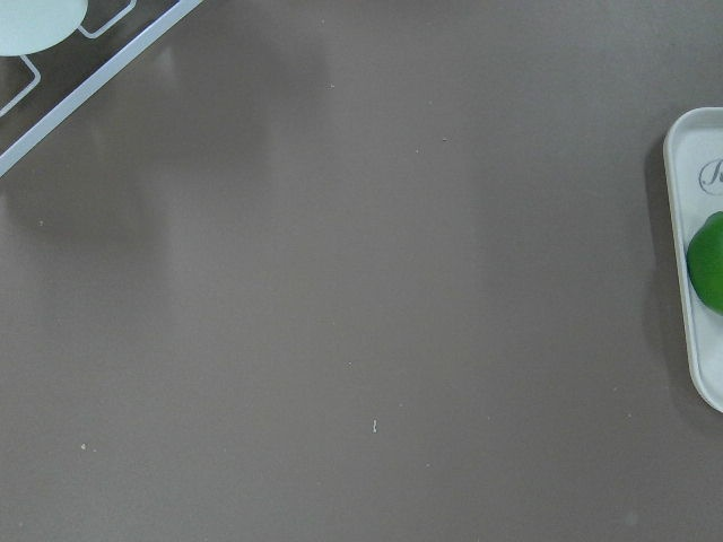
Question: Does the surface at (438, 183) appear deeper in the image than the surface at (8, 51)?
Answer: yep

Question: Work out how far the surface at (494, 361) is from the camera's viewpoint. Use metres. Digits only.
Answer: 0.352

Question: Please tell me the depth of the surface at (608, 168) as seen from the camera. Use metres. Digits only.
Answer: 0.379

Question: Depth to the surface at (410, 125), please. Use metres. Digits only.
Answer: 0.377

